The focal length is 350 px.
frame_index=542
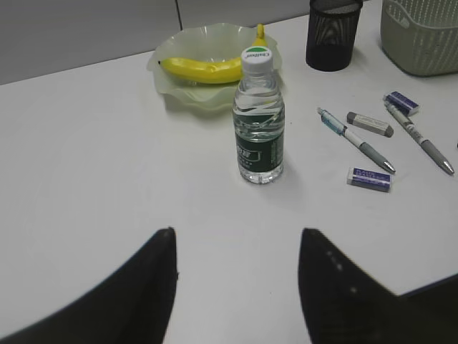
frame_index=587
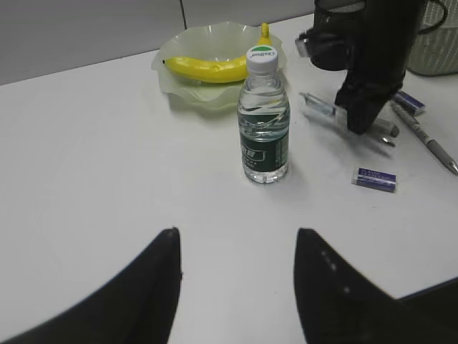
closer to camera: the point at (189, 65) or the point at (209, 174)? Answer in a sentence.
Pretty sure it's the point at (209, 174).
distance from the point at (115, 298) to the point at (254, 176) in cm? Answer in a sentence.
It's about 35.5 cm.
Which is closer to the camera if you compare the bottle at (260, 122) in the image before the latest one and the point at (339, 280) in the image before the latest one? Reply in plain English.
The point at (339, 280) in the image before the latest one, by the look of it.
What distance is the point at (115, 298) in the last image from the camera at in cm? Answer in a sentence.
It's roughly 7.7 cm from the lens.
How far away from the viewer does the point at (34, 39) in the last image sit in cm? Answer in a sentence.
It's roughly 61.5 cm from the lens.
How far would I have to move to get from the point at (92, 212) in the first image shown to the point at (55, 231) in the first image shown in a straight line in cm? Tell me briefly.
roughly 4.4 cm
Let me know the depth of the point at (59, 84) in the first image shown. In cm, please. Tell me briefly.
About 63.6 cm.
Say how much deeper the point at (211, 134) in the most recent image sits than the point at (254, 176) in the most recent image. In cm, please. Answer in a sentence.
My estimate is 8.4 cm.
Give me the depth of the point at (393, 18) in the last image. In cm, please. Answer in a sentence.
The camera is 33.8 cm from the point at (393, 18) in the last image.
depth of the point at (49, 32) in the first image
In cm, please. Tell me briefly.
61.3 cm from the camera.
